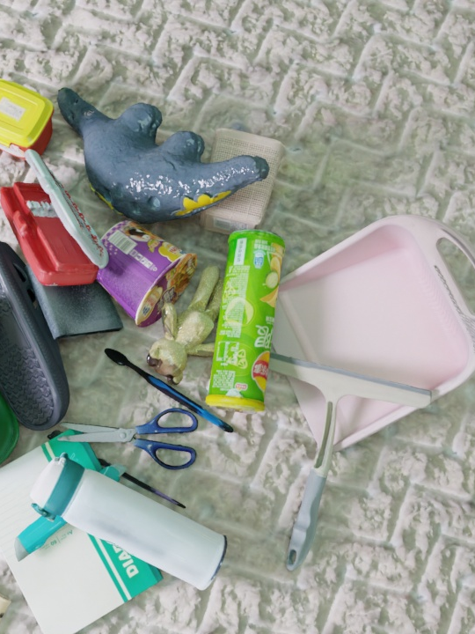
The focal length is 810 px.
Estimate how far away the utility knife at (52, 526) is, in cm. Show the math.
Opposite edges: (15, 555), (117, 466)
Physical size parallel to the image plane ≈ 15.8 cm
Size in pixels = √((117 − 15)² + (555 − 466)²) = 135 px
Depth = focal length × physical size ÷ size in pixels = 810 × 15.8 ÷ 135 = 94.8 cm
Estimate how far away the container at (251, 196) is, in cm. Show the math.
Opposite edges: (249, 132), (227, 234)
Physical size parallel to the image plane ≈ 13.3 cm
Size in pixels = √((249 − 227)² + (234 − 132)²) = 104 px
Depth = focal length × physical size ÷ size in pixels = 810 × 13.3 ÷ 104 = 103.6 cm
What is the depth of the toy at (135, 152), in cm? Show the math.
Opposite edges: (58, 89), (255, 182)
Physical size parallel to the image plane ≈ 27.1 cm
Size in pixels = √((255 − 58)² + (182 − 89)²) = 218 px
Depth = focal length × physical size ÷ size in pixels = 810 × 27.1 ÷ 218 = 100.7 cm
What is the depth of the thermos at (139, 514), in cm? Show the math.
Opposite edges: (37, 478), (220, 564)
Physical size parallel to the image plane ≈ 22.9 cm
Size in pixels = √((220 − 37)² + (564 − 478)²) = 202 px
Depth = focal length × physical size ÷ size in pixels = 810 × 22.9 ÷ 202 = 91.8 cm
